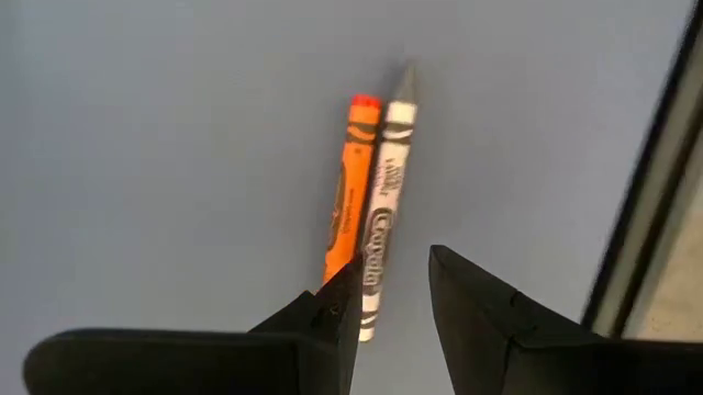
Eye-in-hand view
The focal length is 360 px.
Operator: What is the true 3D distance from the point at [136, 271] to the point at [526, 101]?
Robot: It comes to 14.2 centimeters.
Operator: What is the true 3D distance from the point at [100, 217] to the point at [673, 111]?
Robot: It comes to 19.4 centimeters.
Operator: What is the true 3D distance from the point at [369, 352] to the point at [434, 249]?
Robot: It comes to 5.5 centimeters.
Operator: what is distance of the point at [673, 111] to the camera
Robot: Around 12.0 centimeters.
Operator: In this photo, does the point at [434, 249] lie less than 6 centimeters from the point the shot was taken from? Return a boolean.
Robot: False
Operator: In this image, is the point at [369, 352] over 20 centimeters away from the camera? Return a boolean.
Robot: False
